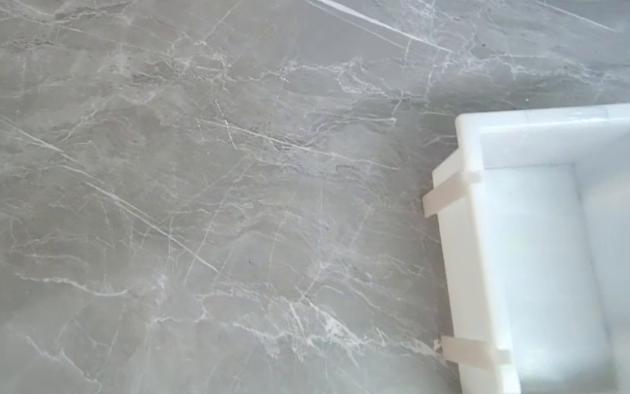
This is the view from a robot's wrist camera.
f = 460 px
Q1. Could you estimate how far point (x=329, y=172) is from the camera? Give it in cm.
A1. 33.9

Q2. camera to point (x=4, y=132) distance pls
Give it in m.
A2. 0.326

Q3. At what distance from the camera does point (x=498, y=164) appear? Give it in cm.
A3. 33.2

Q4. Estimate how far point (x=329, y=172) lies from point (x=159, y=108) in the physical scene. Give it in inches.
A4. 5.5

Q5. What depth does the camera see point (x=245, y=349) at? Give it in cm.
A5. 30.6

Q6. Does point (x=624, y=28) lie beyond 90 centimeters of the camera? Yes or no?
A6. No.

